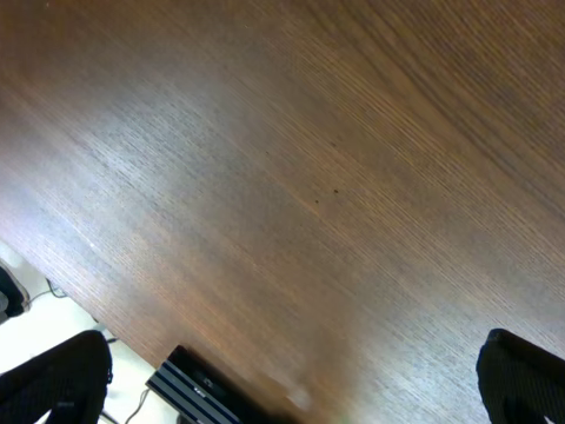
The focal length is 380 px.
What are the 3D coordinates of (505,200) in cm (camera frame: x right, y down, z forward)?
(14.0, -0.7, 23.1)

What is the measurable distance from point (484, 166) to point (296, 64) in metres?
0.135

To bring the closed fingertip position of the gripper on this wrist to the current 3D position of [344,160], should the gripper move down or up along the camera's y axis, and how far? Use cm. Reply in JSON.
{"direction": "up", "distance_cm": 6.9}

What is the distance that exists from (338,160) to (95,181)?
221 millimetres

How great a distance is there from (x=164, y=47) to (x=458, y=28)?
0.637 feet

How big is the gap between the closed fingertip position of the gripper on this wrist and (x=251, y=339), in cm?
27.5

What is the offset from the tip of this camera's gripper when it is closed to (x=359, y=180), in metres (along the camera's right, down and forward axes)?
(0.049, -0.055, 0.166)

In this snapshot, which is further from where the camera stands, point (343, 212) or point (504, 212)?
point (343, 212)

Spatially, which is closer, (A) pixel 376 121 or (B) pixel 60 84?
(A) pixel 376 121

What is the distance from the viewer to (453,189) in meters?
0.240

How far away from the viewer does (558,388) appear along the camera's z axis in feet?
0.213

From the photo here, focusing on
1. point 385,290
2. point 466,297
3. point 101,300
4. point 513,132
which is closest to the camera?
point 513,132

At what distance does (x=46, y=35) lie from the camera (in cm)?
30.6

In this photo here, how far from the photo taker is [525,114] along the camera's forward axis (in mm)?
211

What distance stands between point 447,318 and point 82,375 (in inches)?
10.13

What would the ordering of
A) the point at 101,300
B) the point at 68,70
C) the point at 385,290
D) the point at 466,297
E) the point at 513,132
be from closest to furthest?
the point at 513,132
the point at 466,297
the point at 385,290
the point at 68,70
the point at 101,300

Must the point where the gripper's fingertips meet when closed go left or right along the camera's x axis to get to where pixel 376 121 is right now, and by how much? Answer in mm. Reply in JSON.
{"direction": "right", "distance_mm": 56}

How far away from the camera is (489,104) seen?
215 mm

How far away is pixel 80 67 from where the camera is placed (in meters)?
0.306

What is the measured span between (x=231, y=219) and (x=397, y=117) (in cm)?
15.0

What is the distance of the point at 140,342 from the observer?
16.31 inches

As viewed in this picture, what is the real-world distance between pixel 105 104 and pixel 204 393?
0.284 meters

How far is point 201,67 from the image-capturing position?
0.270 meters

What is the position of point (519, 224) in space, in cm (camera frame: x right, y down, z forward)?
(15.1, 0.8, 23.4)

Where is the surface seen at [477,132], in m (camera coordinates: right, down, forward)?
(0.117, -0.048, 0.223)

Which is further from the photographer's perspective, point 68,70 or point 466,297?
point 68,70

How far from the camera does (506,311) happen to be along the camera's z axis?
0.258 m
